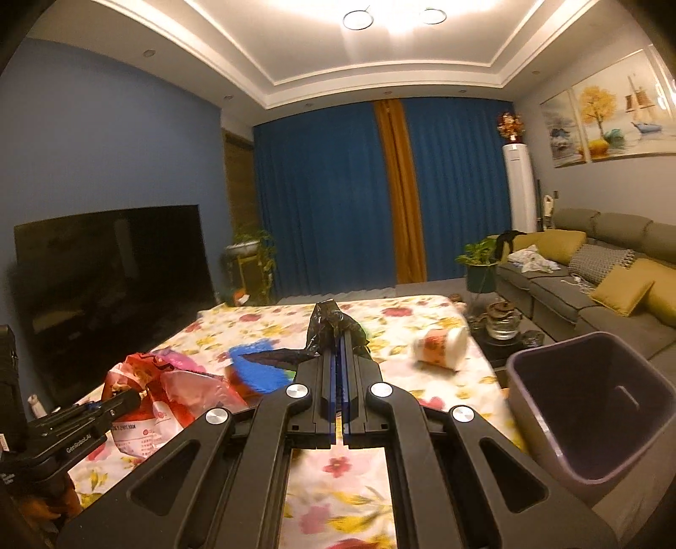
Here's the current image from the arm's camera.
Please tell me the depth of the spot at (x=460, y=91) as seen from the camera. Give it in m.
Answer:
about 2.37 metres
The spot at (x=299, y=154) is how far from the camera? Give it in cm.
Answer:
about 305 centimetres
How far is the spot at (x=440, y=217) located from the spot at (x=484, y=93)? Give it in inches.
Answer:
about 73 inches
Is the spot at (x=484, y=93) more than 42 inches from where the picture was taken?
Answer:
yep
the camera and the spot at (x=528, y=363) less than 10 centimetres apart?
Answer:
nope
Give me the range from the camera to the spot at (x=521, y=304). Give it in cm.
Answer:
about 183 centimetres
